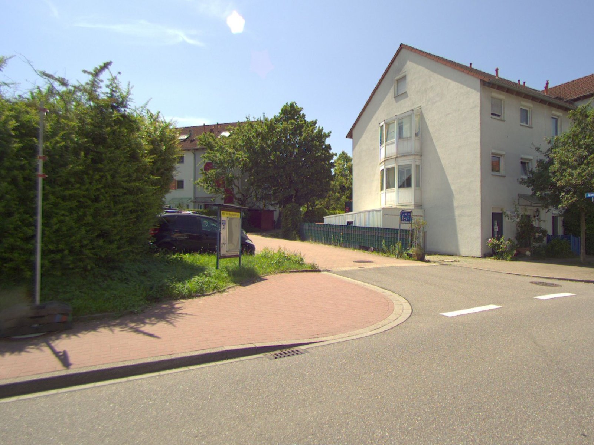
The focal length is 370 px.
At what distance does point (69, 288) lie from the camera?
623cm

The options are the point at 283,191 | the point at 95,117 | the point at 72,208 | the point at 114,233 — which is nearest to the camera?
the point at 72,208

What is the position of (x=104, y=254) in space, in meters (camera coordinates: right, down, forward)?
(-3.75, 0.60, 7.36)

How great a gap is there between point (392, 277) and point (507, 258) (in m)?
8.49

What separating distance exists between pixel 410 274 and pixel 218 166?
1245 inches

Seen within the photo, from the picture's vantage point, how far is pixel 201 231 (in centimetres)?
1283

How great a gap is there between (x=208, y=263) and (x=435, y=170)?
14259 mm

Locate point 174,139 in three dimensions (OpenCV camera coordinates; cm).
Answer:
(-350, -229, 1075)

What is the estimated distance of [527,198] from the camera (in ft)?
59.5

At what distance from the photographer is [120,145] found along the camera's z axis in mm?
7320

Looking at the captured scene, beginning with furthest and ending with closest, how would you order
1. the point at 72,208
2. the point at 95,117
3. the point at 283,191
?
the point at 283,191, the point at 95,117, the point at 72,208

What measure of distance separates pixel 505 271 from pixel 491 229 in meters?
6.75

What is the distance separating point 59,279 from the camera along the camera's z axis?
20.8ft

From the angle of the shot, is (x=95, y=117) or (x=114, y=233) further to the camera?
(x=114, y=233)

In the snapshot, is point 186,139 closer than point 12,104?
No

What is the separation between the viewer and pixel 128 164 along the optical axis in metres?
7.49

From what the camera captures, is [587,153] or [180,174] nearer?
[587,153]

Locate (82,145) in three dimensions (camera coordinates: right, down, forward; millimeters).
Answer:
(-3857, -1329, 6822)

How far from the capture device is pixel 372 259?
13.8m

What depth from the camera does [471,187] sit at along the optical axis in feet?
57.3

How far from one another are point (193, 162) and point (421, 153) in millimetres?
26682

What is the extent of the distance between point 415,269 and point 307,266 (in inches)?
140

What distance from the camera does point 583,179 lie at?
13.5 metres
